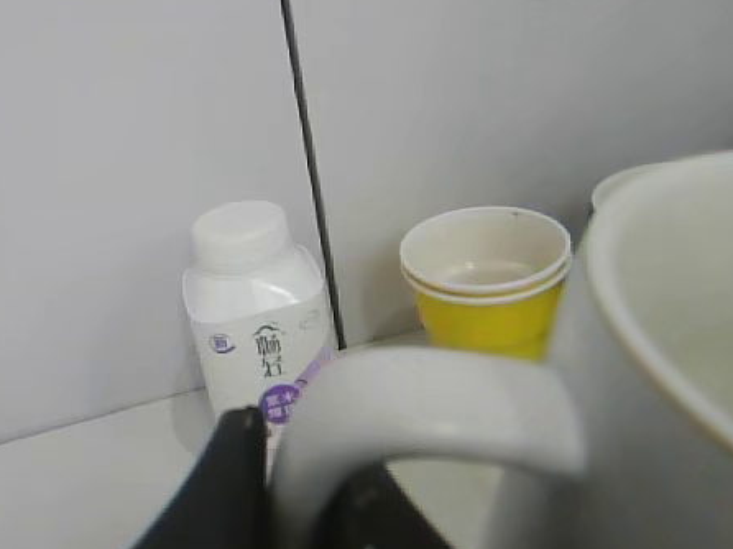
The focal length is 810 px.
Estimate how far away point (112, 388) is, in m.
0.42
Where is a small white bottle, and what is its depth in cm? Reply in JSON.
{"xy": [255, 290], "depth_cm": 32.1}
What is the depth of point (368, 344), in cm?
45.1
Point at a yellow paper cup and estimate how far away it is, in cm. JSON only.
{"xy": [485, 268], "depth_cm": 37.4}
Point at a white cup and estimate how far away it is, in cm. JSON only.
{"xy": [641, 528], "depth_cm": 9.2}
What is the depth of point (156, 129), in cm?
37.0
